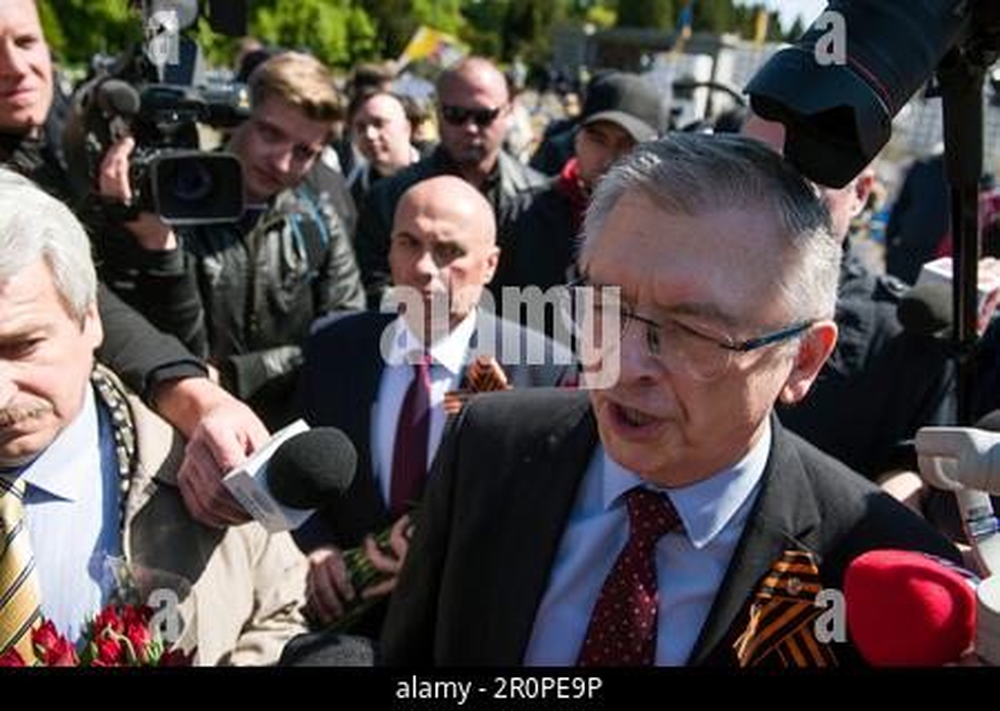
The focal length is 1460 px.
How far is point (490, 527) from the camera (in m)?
1.231
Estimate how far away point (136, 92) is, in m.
1.517
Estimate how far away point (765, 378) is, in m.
1.140
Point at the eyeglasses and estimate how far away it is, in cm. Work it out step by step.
Pixel: (656, 336)
Edge pixels: (561, 312), (801, 334)
Span in the image = √((801 − 561)² + (334 − 312)²) = 241 px
Actual span ≈ 18.4 cm
Distance from the camera = focal length × actual span ÷ span in the image = 1460 × 18.4 ÷ 241 = 111.5 cm
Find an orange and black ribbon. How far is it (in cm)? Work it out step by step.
Pixel: (785, 618)
Edge pixels: (776, 665), (798, 552)
Span in the image = √((798 − 776)² + (665 − 552)²) = 115 px
Actual span ≈ 8.9 cm
Distance from the camera = focal length × actual span ÷ span in the image = 1460 × 8.9 ÷ 115 = 113.0 cm
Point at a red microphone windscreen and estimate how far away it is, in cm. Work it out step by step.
Pixel: (907, 609)
Edge pixels: (845, 585), (974, 634)
Span in the image = √((974 − 845)² + (634 − 585)²) = 138 px
Actual span ≈ 8.8 cm
Distance from the camera = focal length × actual span ÷ span in the image = 1460 × 8.8 ÷ 138 = 93.1 cm
